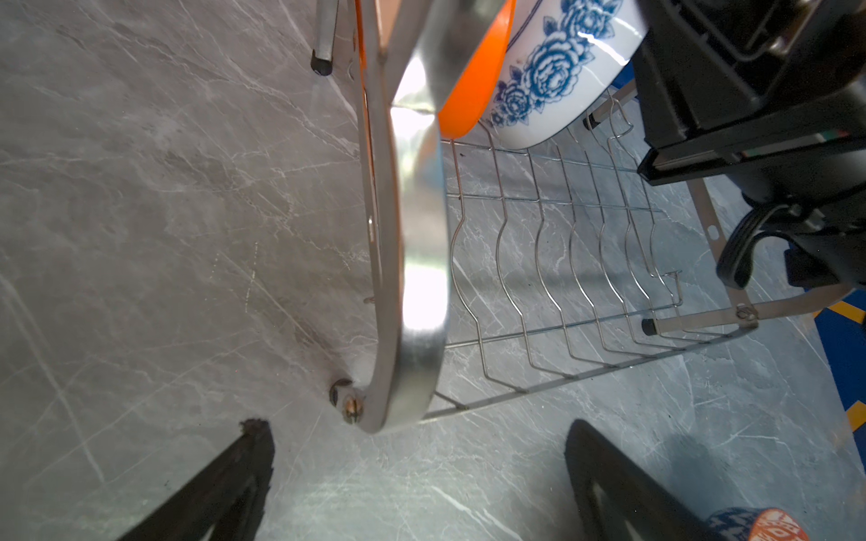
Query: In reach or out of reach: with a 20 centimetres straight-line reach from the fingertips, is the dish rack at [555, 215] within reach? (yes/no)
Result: no
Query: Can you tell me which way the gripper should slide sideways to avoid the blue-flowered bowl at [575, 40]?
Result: left
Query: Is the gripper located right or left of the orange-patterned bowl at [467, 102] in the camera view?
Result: left
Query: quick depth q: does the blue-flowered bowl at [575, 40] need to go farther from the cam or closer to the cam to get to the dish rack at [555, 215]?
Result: farther
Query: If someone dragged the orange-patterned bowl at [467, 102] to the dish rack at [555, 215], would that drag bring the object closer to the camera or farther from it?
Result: farther
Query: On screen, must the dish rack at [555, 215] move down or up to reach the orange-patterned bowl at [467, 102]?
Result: up
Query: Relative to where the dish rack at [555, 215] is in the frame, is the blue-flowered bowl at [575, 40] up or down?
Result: up
